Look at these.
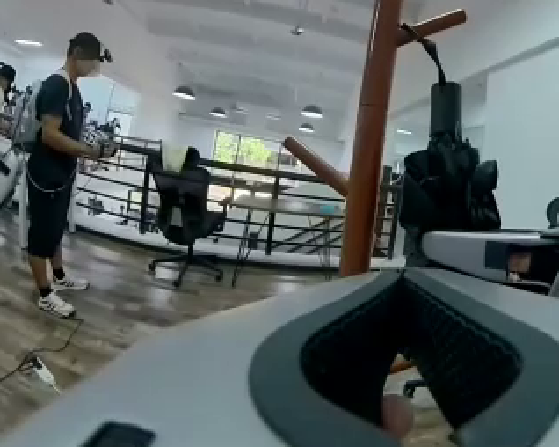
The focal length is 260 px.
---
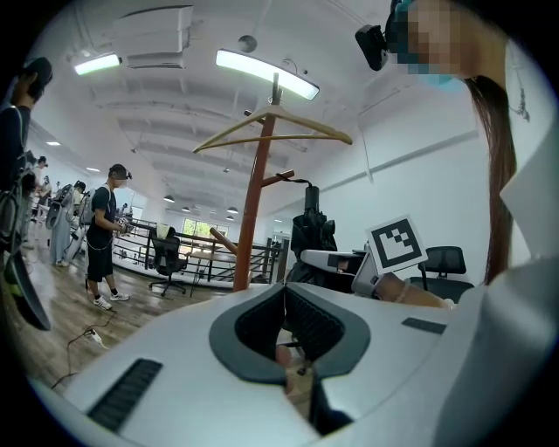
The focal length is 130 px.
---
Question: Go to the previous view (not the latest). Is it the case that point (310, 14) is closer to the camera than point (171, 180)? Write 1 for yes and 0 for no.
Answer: 0

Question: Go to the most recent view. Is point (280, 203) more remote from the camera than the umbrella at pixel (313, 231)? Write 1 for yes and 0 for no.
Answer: 1

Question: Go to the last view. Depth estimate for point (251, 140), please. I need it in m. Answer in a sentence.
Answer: It's about 0.3m away.

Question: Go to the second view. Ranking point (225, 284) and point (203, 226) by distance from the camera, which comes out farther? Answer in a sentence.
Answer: Point (203, 226) lies farther out.

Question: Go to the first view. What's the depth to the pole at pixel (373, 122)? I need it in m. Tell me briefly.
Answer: 0.2m from the camera.

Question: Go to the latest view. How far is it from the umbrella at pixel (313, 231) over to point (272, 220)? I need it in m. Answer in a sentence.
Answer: That's roughly 4.1m.

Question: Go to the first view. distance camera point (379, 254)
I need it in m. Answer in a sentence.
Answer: It's roughly 3.1m from the lens.

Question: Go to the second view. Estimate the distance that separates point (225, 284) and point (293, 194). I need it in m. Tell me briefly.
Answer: Just about 2.6m.

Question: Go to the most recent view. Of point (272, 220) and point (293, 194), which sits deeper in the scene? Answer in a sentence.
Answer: Point (272, 220) is the more distant one.

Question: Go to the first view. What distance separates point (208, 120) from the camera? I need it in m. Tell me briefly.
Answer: 5.2m from the camera.

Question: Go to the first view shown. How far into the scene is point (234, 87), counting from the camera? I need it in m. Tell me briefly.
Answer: Maybe 4.9m.

